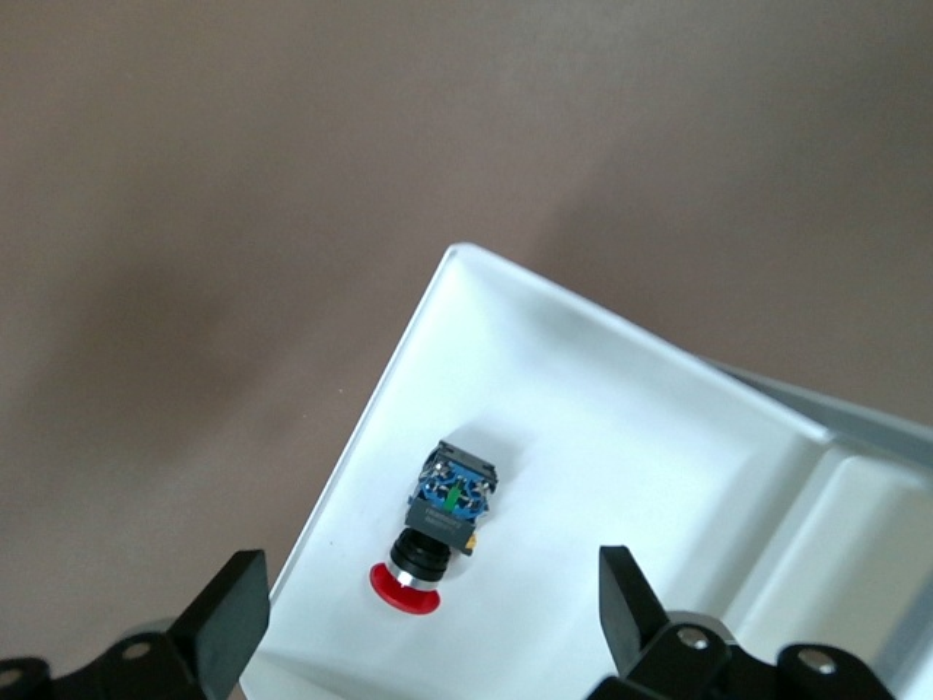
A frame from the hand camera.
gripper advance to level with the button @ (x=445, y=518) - 10.9 centimeters.
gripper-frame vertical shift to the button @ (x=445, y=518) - Down by 3.4 centimeters.
